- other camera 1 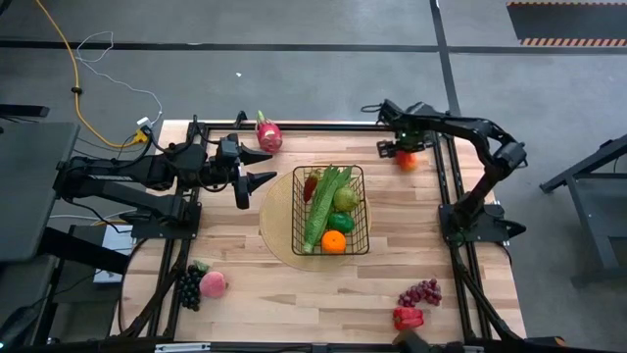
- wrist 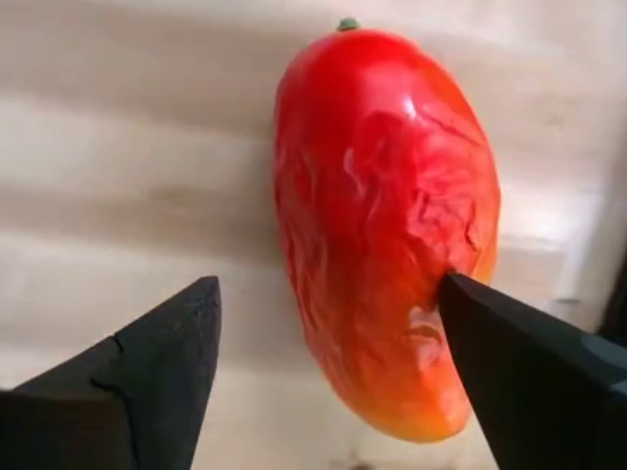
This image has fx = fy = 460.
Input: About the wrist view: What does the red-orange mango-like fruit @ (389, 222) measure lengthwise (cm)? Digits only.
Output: 9.9
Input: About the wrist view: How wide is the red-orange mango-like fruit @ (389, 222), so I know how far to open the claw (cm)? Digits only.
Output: 5.5
